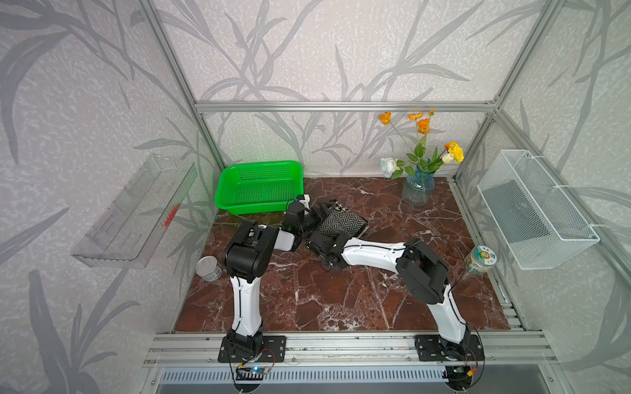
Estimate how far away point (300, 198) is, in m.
0.95
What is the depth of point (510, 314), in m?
0.84
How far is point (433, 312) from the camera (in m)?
0.60
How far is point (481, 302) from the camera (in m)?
0.85
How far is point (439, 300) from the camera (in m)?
0.53
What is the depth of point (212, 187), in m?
1.15
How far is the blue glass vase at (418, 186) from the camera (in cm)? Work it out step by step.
Actual size ≈ 13.1 cm
Edges: (402, 183), (433, 190)
Apparent size = √((433 - 402)² + (190 - 183)²) = 32 px
Focal length ≈ 240 px
Depth = focal length × actual size / apparent size = 240 × 13.1 / 32 = 98.2 cm
